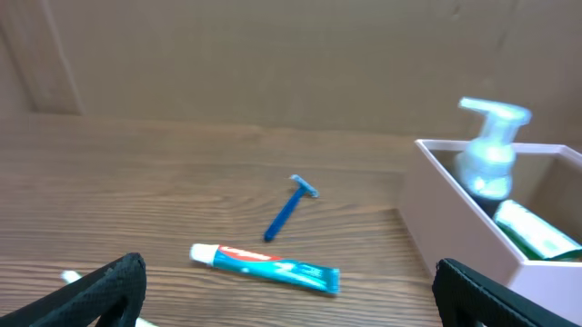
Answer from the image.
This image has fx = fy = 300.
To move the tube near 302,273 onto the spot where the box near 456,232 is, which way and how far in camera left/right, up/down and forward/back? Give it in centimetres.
13.6 to the right, 4.2 up, 1.7 back

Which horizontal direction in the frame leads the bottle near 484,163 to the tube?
left

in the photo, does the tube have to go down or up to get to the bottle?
up

